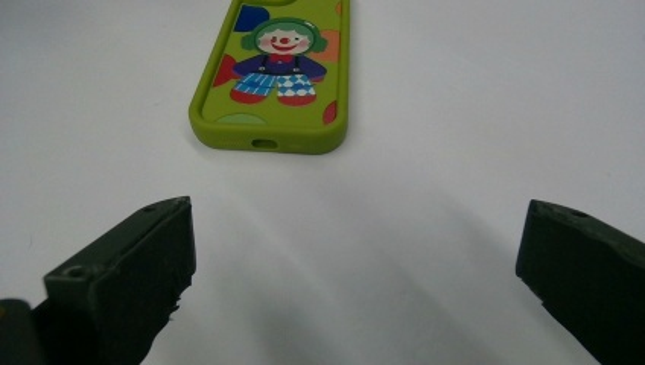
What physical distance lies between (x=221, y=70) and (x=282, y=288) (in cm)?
11.7

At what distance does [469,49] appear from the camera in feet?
0.663

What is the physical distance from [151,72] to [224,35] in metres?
0.047

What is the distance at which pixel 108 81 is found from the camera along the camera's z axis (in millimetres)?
186

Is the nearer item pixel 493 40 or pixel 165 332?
pixel 165 332

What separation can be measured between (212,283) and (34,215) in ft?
0.283

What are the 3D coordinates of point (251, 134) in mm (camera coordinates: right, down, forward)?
(-32, -22, 149)

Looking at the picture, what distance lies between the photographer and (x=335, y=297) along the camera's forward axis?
0.394 ft

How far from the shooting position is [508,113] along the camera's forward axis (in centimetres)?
17.2

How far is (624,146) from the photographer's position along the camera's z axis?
0.521 ft

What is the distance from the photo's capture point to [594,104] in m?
0.175

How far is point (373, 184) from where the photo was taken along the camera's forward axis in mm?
147

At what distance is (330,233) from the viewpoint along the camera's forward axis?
0.440ft

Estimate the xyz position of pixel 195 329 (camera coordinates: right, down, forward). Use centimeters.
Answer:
(-4.4, 5.1, 11.4)

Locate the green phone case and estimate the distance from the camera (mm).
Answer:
[276, 73], 172 mm

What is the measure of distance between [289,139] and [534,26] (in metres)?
0.187

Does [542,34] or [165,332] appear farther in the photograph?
[542,34]

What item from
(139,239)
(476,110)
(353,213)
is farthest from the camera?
(476,110)
